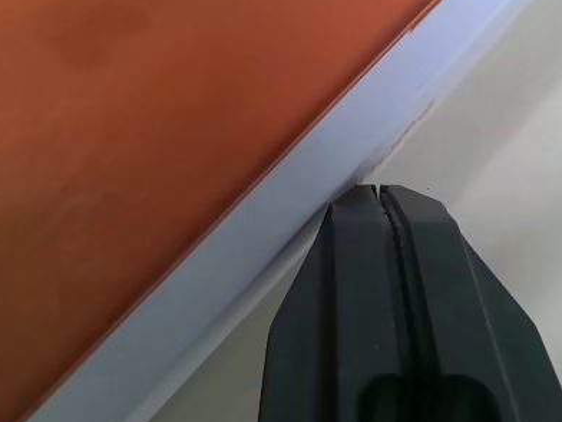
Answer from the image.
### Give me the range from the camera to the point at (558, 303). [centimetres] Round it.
13 cm

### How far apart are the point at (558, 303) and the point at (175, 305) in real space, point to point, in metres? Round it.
0.09 m

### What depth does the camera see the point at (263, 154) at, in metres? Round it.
0.09 m

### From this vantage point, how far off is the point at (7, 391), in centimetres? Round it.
8 cm

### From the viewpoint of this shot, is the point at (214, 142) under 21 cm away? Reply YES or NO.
YES

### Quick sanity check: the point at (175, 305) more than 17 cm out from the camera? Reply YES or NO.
NO

